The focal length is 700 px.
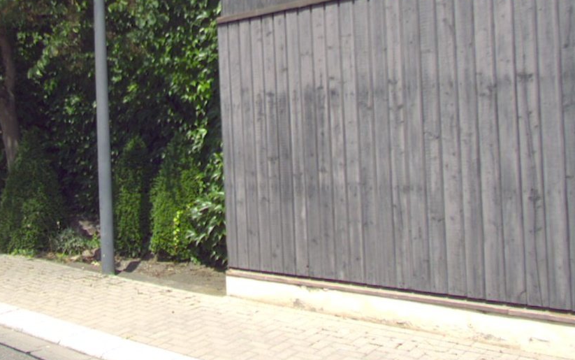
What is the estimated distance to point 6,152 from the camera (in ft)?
31.8

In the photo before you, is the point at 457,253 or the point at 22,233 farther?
the point at 22,233

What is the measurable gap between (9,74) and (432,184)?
7.57 metres

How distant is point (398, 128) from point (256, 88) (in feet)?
4.40

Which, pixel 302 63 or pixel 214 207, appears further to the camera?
pixel 214 207

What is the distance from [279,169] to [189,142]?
287cm

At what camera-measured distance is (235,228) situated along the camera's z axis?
7.78 metres

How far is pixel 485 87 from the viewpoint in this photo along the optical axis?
5.05 meters

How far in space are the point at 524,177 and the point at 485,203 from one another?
29 centimetres

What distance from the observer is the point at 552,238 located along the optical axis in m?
4.88

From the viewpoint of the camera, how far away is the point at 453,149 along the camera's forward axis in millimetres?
5177

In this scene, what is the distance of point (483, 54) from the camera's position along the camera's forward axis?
16.4 feet

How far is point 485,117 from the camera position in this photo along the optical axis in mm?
5035

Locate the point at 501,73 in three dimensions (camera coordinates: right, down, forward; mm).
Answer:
(1360, -687, 4980)

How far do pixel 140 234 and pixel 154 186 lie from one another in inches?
24.8

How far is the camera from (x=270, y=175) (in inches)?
237

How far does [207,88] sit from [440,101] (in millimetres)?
4181

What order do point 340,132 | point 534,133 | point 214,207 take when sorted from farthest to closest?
point 214,207 > point 340,132 > point 534,133

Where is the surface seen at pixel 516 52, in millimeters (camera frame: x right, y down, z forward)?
(1431, -808, 4898)

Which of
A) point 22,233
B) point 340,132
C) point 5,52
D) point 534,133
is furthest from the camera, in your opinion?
point 5,52

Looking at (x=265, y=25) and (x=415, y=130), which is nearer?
(x=415, y=130)

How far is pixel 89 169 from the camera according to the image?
401 inches

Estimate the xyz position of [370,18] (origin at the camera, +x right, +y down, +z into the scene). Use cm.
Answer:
(61, -120, 551)
